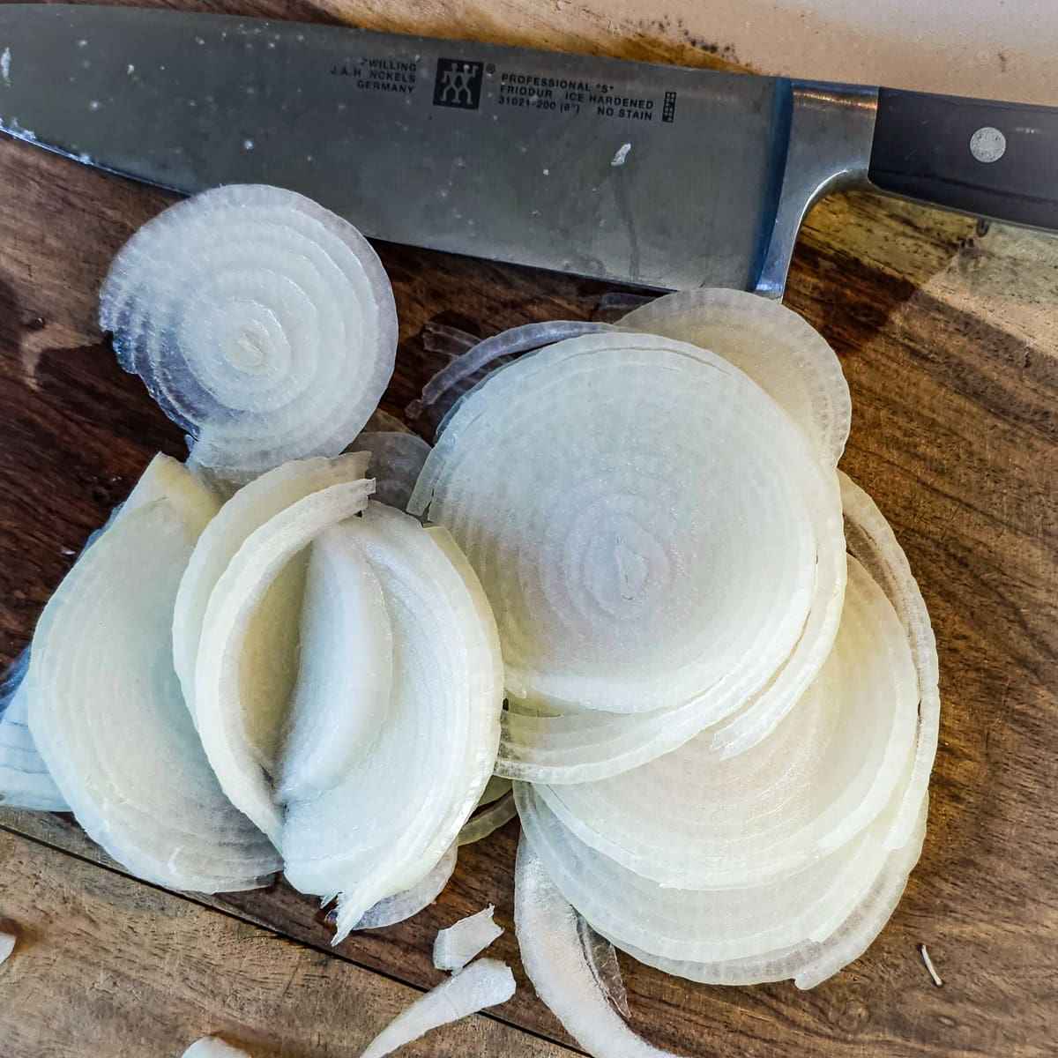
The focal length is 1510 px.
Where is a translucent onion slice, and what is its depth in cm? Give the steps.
Position in the image: (413, 732)
Endpoints: (337, 942), (448, 535)
Size in the image = sqrt((448 - 337)**2 + (942 - 535)**2) = 422 px
Actual size ~ 8.7 cm
Distance = focal length * actual size / size in the image = 1510 * 8.7 / 422 = 31.1 cm
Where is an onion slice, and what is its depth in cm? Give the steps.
Position in the image: (134, 708)
Endpoints: (106, 530), (169, 885)
Size in the image = sqrt((169 - 106)**2 + (885 - 530)**2) = 361 px
Actual size ~ 7.7 cm
Distance = focal length * actual size / size in the image = 1510 * 7.7 / 361 = 32.2 cm
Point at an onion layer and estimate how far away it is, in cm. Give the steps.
Position in the image: (254, 326)
Endpoints: (144, 227), (361, 423)
Size in the image = sqrt((361 - 144)**2 + (423 - 227)**2) = 292 px
Actual size ~ 6.3 cm
Distance = focal length * actual size / size in the image = 1510 * 6.3 / 292 = 32.6 cm
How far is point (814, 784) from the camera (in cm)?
32.5
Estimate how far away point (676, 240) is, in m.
0.327
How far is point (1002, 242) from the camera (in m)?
0.336
